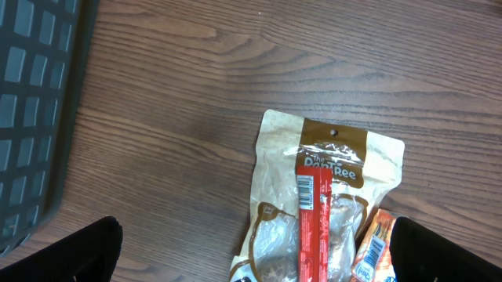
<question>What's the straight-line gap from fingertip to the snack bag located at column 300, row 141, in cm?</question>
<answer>18.1 centimetres</answer>
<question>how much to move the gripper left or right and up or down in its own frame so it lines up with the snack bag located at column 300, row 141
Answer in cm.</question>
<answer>5.1 centimetres right / 4.4 centimetres down</answer>
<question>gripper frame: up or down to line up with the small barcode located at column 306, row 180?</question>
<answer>Down</answer>
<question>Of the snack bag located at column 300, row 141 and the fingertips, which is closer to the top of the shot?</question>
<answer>The snack bag located at column 300, row 141</answer>
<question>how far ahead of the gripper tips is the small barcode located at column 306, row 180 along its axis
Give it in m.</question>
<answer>0.136 metres</answer>
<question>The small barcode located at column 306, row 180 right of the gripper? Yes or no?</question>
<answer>Yes</answer>
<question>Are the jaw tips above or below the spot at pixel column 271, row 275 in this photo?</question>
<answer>Above</answer>
